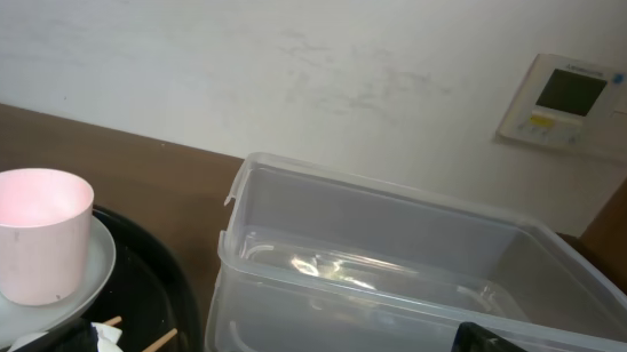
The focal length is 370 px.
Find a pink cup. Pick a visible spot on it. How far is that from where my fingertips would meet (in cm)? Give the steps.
Where the fingertips would meet: pixel (271, 339), depth ≈ 9.5 cm
Pink cup: pixel (28, 204), depth ≈ 28.3 cm
Ahead = object depth − fingertip depth = 28.3 − 9.5 = 18.8 cm
Right of the fingertips ≈ -18.8 cm
Down from the fingertips ≈ -3.4 cm
Straight-line distance = √(ahead² + right² + down²) = √(18.8² + (-18.8)² + (-3.4)²) = 26.8 cm
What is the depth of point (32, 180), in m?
0.284
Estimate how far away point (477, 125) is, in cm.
57.7
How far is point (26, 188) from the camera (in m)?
0.282
